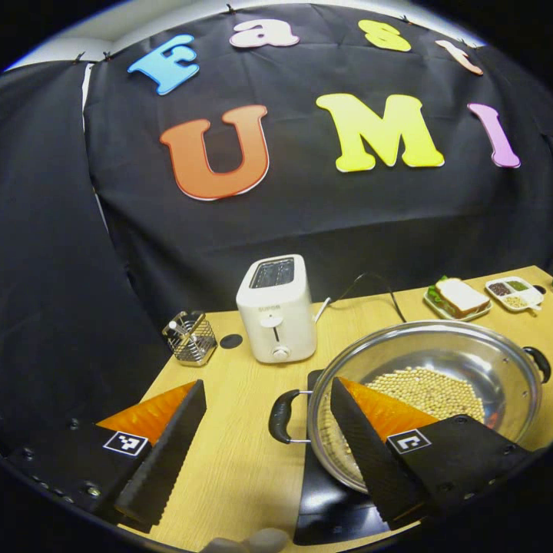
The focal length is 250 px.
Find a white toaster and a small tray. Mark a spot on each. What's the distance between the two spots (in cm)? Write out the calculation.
White toaster: at (272, 294), depth ≈ 41.3 cm
Small tray: at (443, 313), depth ≈ 46.6 cm
Offset across the image ≈ 40.3 cm
Depth offset = 46.6 - 41.3 = 5.3 cm
Distance = sqrt(offset across the image^2 + depth offset^2) = sqrt(40.3^2 + 5.3^2) = 40.6 cm
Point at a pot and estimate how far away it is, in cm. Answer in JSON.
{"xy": [456, 348], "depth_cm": 26.7}
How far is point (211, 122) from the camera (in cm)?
54.8
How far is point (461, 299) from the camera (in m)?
0.45
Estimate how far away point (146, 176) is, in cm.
60.3
